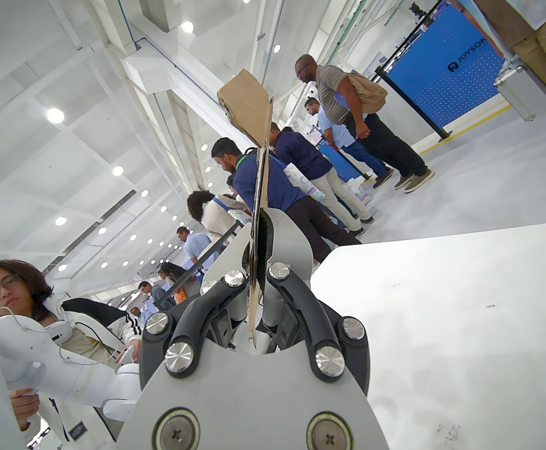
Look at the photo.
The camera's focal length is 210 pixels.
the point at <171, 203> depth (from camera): 592.4 centimetres
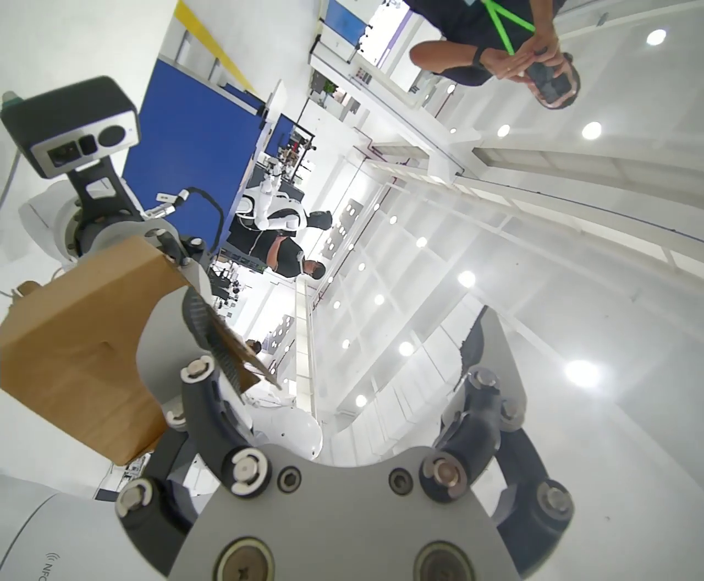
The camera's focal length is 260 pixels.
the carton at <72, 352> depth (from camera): 10.1 centimetres
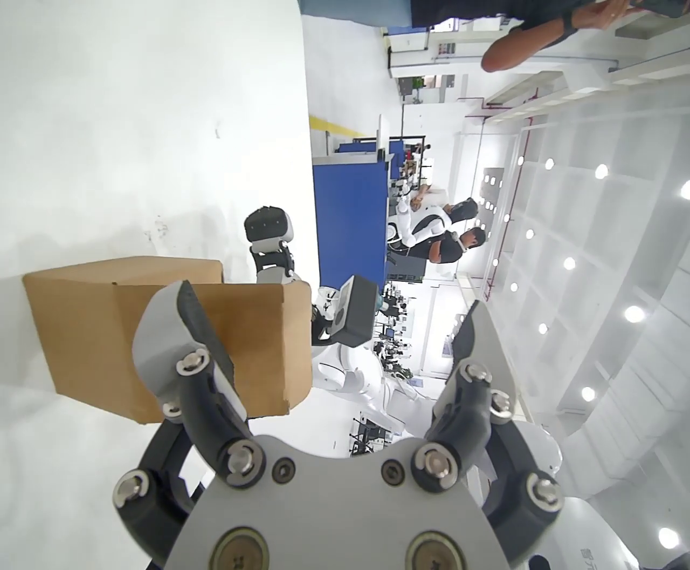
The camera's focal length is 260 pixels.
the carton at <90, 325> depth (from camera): 12.4 centimetres
